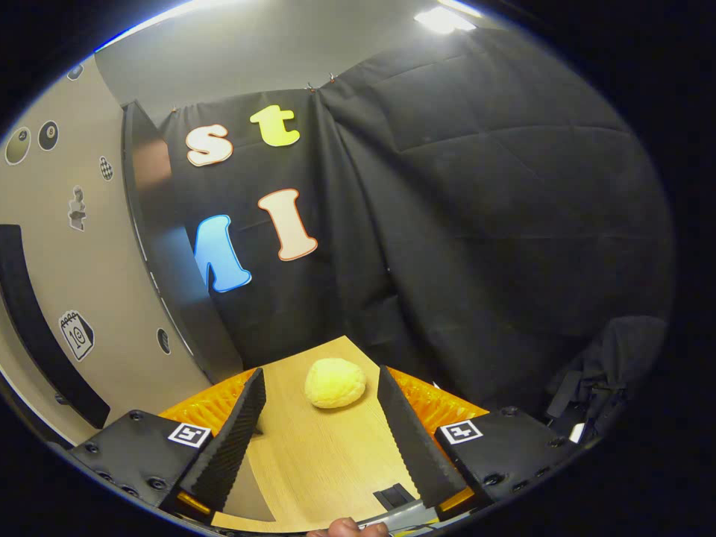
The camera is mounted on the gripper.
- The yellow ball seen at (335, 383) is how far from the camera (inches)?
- 21.2 inches.
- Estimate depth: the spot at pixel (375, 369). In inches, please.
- 27.5 inches.
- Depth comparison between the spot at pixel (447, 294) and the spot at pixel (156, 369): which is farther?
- The spot at pixel (447, 294).
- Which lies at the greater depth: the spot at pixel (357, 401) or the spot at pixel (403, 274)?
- The spot at pixel (403, 274).
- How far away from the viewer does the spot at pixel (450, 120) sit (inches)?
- 23.5 inches.
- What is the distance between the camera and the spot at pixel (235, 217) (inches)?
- 30.0 inches.
